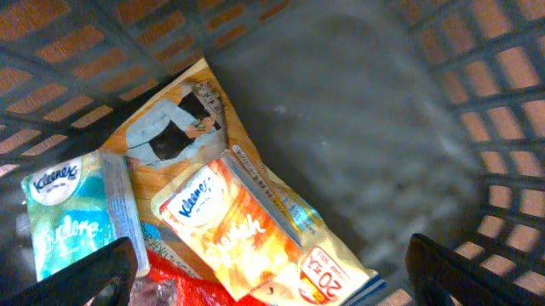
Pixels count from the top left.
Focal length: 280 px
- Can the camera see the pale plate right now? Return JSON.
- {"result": false}
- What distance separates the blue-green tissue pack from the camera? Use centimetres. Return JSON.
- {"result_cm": 14.5}
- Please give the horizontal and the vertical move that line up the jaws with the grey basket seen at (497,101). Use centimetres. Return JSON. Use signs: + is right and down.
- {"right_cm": 15.3, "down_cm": -2.2}
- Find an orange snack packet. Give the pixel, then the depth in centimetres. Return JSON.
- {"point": [255, 225], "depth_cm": 15.6}
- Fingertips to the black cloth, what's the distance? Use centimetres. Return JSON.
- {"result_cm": null}
